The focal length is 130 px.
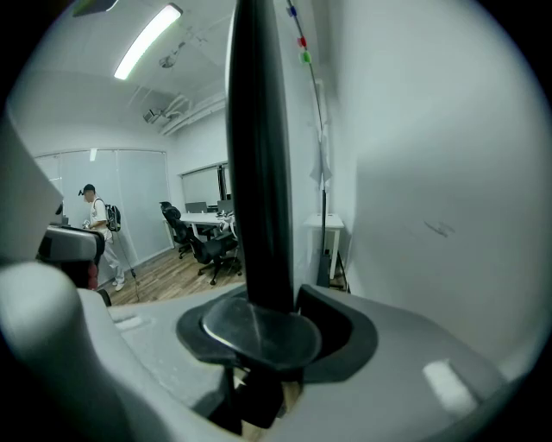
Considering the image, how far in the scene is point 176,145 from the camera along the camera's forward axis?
268.8 cm

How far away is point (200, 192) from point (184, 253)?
4.897 ft

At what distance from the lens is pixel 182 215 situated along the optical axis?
9.258ft

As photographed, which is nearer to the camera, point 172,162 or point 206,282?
point 206,282

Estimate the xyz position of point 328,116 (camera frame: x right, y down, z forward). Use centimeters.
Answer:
(81.9, -163.9, 165.7)

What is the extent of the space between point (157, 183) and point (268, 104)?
3794mm

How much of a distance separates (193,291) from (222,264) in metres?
0.715

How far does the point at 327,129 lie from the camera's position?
1712mm

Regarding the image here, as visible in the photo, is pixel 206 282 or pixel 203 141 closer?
pixel 206 282

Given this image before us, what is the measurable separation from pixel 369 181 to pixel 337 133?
128.1cm

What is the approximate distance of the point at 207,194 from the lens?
9.486 ft

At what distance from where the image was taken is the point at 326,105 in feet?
5.268

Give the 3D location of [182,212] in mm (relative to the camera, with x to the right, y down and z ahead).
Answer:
(-2570, -220, 3123)

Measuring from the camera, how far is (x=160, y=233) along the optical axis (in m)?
2.548

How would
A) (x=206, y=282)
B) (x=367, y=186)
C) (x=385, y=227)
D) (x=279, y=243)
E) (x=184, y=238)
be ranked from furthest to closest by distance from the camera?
(x=184, y=238) → (x=206, y=282) → (x=367, y=186) → (x=385, y=227) → (x=279, y=243)

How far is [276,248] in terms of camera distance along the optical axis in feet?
0.203

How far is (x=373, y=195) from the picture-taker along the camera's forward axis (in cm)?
85.9
